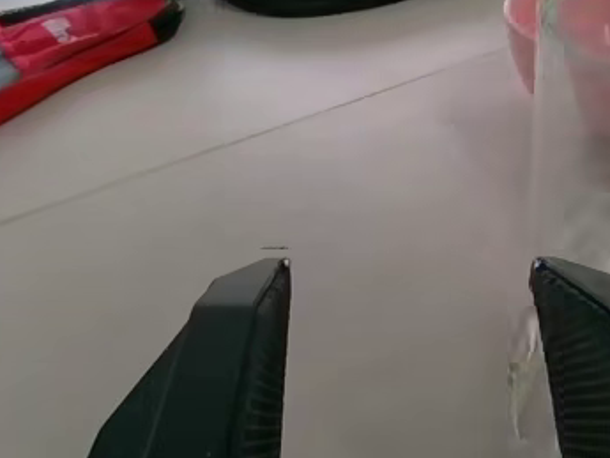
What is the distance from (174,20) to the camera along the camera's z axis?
47.6cm

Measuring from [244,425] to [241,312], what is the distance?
1.6 cm

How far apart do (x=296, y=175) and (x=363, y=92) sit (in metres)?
0.080

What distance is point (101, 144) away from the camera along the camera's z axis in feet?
1.236

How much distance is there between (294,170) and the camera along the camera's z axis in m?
0.327

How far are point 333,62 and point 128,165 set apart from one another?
13.7 cm

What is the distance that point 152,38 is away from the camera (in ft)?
1.526

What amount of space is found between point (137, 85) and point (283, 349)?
36.0 cm

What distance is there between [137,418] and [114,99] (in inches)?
14.71

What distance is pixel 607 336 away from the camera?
0.073 meters

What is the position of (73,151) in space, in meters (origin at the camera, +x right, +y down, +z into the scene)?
(-0.120, -0.041, 0.374)

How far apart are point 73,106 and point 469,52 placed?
23.2 cm

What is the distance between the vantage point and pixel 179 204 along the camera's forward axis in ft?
1.046

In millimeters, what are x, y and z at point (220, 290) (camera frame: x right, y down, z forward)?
(-10, 7, 85)

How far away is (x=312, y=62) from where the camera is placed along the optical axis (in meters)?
0.418

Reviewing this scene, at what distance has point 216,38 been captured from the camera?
0.469 metres

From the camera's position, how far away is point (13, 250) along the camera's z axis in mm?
310

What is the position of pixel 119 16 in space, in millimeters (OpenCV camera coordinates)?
(-121, -140, 468)
